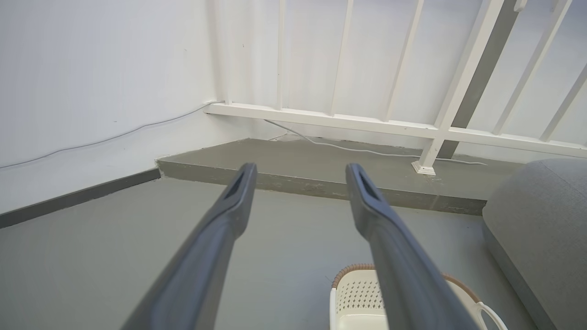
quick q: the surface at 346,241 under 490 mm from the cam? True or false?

False

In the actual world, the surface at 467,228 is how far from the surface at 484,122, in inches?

20.4 in

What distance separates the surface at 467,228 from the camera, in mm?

734 mm

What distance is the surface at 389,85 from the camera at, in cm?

95.9 cm

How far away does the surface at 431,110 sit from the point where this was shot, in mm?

998 mm

